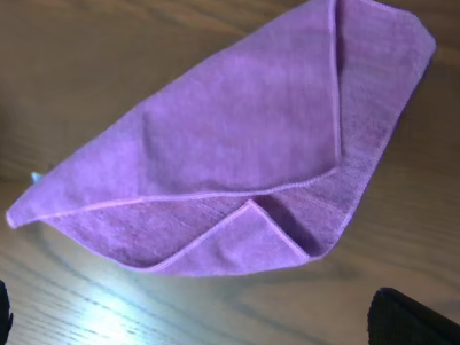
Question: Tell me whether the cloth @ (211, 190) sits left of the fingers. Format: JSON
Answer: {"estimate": false}

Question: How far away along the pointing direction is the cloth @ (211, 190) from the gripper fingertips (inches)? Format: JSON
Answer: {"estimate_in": 8.4}

